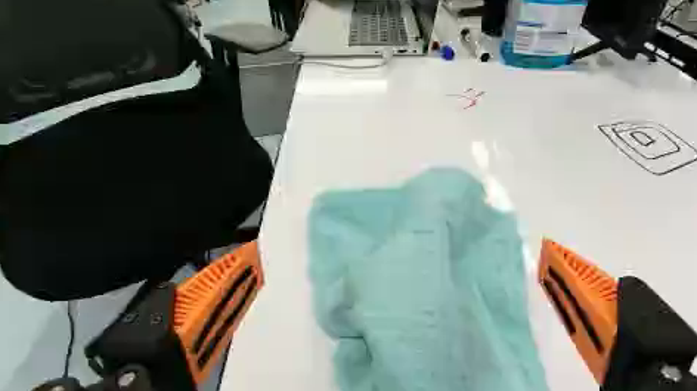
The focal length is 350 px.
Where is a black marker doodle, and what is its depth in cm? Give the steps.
Pixel: (651, 146)
Opposite edges: (614, 121), (682, 166)
Apparent size = √((682 - 614)² + (166 - 121)²) = 82 px
Real size ≈ 9.1 cm
Distance = focal length × real size / apparent size = 350 × 9.1 / 82 = 38.8 cm
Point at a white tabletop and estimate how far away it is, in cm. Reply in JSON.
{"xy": [625, 248], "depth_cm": 29.5}
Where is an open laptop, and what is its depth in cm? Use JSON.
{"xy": [378, 24], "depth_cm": 67.5}
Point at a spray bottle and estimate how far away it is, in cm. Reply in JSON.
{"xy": [547, 18], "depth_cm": 50.9}
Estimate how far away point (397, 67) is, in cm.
56.3
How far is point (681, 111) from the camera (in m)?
0.465
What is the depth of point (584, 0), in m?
0.500
